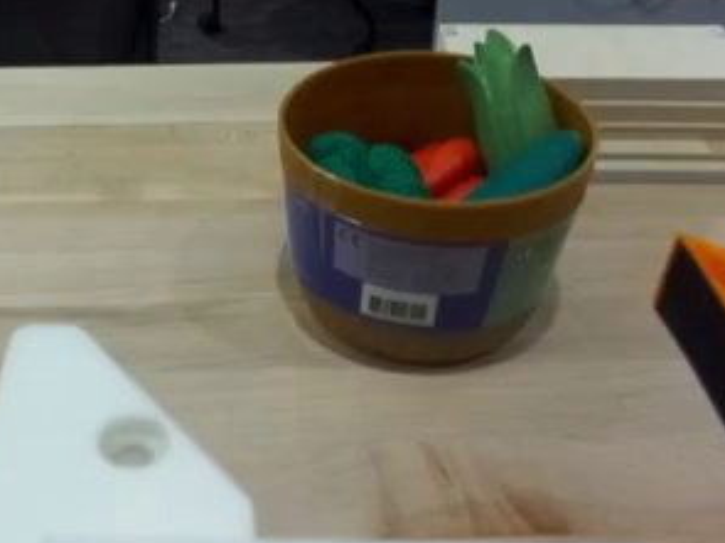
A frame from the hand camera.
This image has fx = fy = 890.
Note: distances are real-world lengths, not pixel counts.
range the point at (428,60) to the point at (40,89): 11.9 inches
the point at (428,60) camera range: 17.9 inches
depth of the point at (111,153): 21.5 inches
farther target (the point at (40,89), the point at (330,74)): the point at (40,89)
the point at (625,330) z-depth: 17.7 inches
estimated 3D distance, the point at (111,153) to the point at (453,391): 10.7 inches
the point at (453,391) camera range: 16.1 inches
